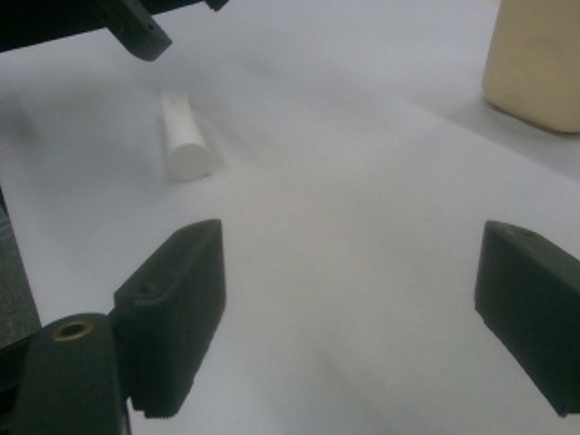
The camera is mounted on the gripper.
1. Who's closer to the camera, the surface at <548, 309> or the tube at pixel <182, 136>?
the surface at <548, 309>
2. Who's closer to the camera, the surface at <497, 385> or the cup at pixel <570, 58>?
the surface at <497, 385>
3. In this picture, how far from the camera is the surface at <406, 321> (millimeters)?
about 174 millimeters
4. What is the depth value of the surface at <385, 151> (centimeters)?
about 25.9 centimeters
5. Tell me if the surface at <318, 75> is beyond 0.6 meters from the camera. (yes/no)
no
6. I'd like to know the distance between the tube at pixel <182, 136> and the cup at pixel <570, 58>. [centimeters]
about 23.6 centimeters
